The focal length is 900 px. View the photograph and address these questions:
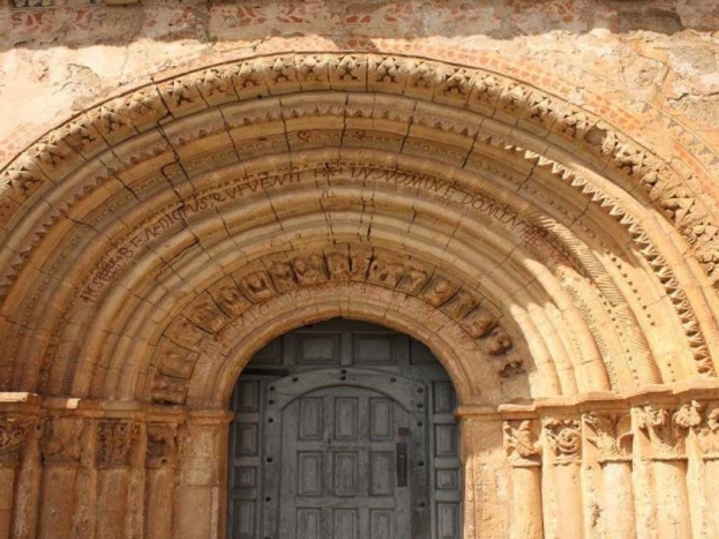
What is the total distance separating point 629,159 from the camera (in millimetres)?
6123

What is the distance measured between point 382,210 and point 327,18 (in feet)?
4.91

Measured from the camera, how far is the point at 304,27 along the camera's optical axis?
261 inches

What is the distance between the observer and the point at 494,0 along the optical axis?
22.0 feet

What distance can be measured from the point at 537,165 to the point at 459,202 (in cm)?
65

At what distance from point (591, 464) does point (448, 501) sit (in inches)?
50.2

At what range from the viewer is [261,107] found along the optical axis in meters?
6.55

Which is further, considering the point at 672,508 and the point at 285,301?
the point at 285,301

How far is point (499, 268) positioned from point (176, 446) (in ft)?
9.16

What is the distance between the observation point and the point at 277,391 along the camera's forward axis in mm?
7321

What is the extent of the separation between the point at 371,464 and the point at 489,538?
1.10 m

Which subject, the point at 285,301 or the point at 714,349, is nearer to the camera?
the point at 714,349

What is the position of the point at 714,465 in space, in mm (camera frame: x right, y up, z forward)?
(2243, -1241, 5704)

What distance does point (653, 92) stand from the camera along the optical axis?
6.35 m

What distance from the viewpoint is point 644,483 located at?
5971 millimetres

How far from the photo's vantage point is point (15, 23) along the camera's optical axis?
6822 millimetres

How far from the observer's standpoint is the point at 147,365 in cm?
681

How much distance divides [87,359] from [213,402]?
1012mm

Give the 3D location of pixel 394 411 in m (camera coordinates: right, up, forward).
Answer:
(0.28, -1.16, 7.28)

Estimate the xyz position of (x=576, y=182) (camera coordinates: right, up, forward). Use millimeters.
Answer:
(1520, 609, 6297)
